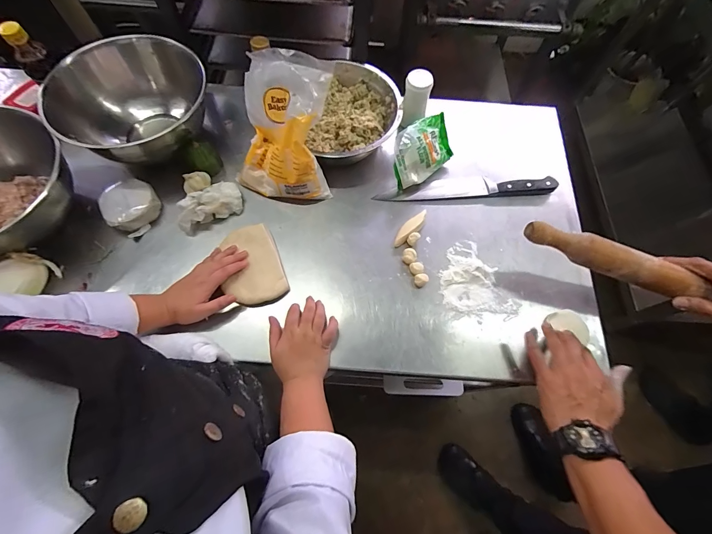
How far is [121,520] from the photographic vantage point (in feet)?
0.55

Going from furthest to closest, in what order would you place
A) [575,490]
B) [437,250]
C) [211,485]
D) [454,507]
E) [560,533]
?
[454,507]
[560,533]
[437,250]
[575,490]
[211,485]

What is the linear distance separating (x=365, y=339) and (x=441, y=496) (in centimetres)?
88.2

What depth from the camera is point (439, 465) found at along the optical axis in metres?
1.14

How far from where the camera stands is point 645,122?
1782mm

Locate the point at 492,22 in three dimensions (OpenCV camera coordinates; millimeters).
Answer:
(476, -855, 1184)

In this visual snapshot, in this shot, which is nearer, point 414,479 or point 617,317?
point 414,479

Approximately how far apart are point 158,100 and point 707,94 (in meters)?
2.25

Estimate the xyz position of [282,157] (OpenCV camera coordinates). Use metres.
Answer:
(-0.126, -0.187, 0.579)

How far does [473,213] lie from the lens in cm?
65.5

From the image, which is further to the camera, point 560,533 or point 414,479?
point 414,479

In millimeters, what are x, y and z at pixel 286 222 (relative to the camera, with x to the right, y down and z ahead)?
(-131, -84, 638)

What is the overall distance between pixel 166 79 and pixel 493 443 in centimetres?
141.1

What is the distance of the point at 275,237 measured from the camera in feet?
2.05

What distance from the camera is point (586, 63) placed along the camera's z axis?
1.71 m

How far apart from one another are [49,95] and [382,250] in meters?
0.61

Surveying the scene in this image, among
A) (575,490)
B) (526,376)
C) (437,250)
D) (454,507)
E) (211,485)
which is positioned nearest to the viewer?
(211,485)

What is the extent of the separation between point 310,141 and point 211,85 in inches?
12.64

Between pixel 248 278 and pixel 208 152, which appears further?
pixel 208 152

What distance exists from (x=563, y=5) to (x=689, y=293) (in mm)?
1253

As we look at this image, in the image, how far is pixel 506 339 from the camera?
56.4cm

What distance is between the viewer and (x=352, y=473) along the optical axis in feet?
1.32

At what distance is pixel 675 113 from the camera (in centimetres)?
166.9
